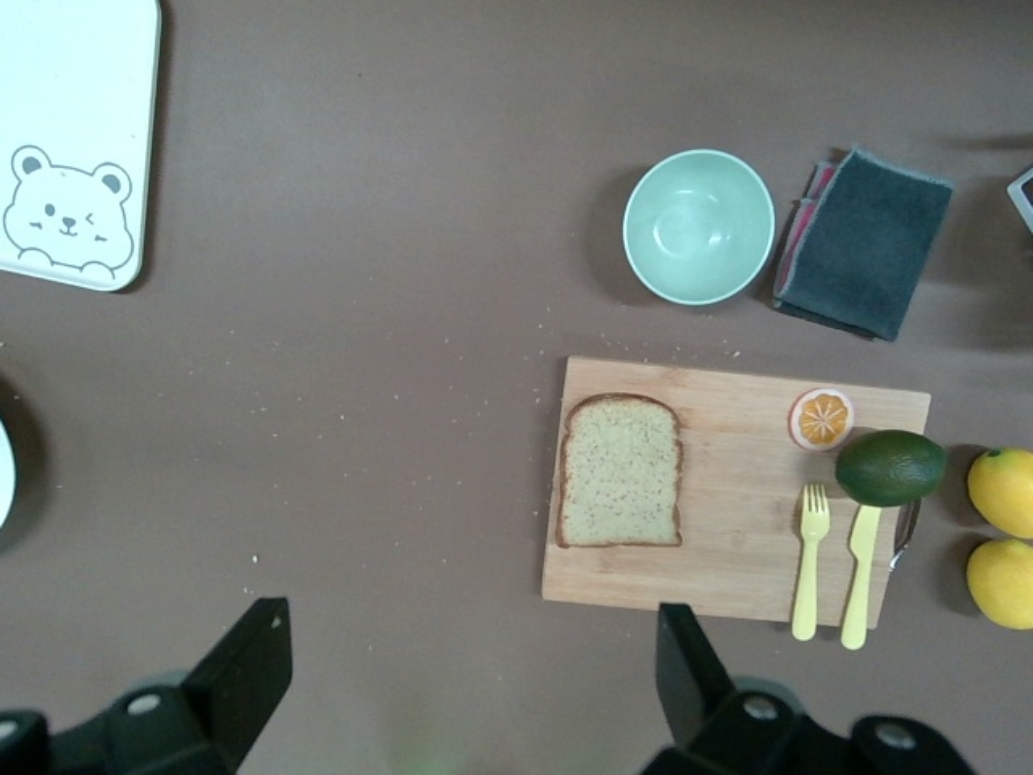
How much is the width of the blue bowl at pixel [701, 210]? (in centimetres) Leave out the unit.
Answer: 11.8
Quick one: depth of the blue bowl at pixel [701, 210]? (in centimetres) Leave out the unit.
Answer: 52.7
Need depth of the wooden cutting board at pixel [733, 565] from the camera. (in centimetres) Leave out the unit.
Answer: 59.4
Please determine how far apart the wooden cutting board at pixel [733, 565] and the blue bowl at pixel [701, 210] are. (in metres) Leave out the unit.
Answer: 0.331
